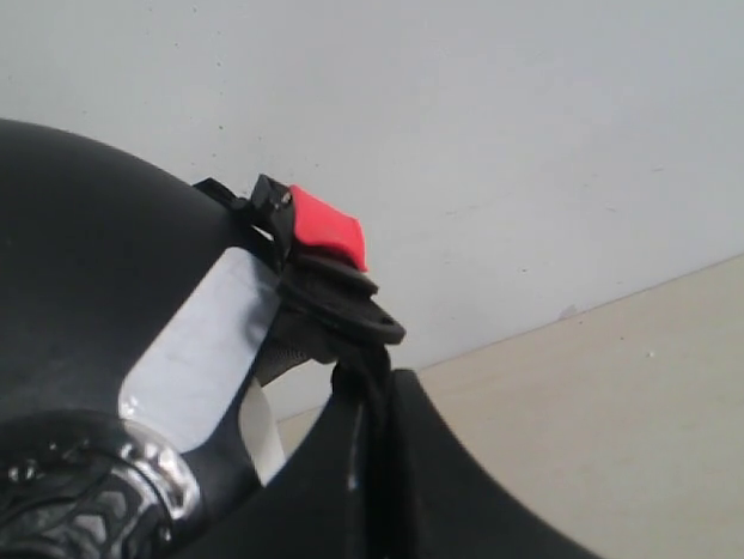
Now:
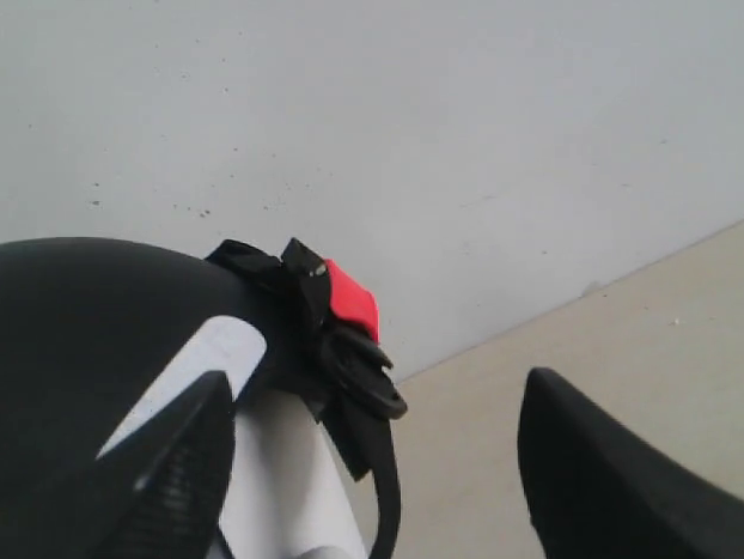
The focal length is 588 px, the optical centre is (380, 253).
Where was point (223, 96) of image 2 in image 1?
[178, 74]
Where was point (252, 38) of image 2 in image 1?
[216, 17]
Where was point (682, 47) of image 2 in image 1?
[644, 82]
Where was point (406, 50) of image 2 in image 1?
[373, 50]
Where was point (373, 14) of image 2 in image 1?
[344, 9]
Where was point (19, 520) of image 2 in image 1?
on the gripper
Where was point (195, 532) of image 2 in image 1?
on the gripper
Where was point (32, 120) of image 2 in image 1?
out of view
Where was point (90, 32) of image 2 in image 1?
out of view
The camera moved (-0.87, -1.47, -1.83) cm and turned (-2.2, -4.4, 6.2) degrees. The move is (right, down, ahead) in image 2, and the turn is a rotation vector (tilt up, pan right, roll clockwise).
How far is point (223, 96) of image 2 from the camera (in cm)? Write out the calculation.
In image 1: (178, 74)
Lens distortion: small
With the camera's turn undone = (178, 74) rotated by (2.2, 4.4, -6.2) degrees = (206, 74)
Shift in y = 74 - 96 = -22 px
Pixels from centre = 74 - 253 = -179 px
Depth = (focal length * move down - pixels from centre * move ahead) / shift = (588 * (-1.47) - (-179) * (-1.83)) / (-22) = (-864.36 - 327.57) / (-22) = -1191.93 / (-22) = 54.2 cm
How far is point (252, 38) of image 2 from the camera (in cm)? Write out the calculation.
In image 1: (216, 17)
Lens distortion: small
With the camera's turn undone = (216, 17) rotated by (2.2, 4.4, -6.2) degrees = (236, 12)
Shift in y = 12 - 38 = -26 px
Pixels from centre = 12 - 253 = -241 px
Depth = (focal length * move down - pixels from centre * move ahead) / shift = (588 * (-1.47) - (-241) * (-1.83)) / (-26) = (-864.36 - 441.03) / (-26) = -1305.39 / (-26) = 50.2 cm
